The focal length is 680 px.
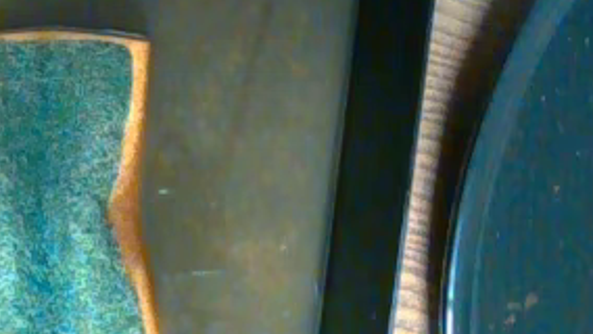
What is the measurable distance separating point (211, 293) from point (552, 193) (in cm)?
11.3

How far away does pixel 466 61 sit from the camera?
22.7cm

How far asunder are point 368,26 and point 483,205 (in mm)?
67

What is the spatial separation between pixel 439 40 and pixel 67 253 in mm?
132

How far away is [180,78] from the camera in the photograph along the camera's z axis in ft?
0.658

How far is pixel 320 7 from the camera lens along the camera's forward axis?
21.0 centimetres

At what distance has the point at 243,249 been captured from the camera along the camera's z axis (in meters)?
0.212

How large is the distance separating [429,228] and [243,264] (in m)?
0.062

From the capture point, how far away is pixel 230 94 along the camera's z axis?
0.673ft

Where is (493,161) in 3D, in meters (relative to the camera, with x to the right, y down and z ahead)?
(0.059, -0.002, 0.225)

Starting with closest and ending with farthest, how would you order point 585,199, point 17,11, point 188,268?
1. point 17,11
2. point 188,268
3. point 585,199

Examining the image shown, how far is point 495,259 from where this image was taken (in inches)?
9.14

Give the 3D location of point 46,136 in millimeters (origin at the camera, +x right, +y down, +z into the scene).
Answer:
(-63, -8, 164)

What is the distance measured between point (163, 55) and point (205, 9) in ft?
0.061

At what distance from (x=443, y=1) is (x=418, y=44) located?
0.043 meters

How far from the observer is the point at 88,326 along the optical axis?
0.172 metres

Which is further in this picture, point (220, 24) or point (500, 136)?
point (500, 136)

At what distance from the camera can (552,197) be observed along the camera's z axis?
0.772ft

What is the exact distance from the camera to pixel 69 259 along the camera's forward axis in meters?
0.169

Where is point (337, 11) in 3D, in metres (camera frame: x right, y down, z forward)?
(0.011, -0.048, 0.212)

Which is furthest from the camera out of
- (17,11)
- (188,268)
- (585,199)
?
(585,199)

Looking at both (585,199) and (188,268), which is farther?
(585,199)
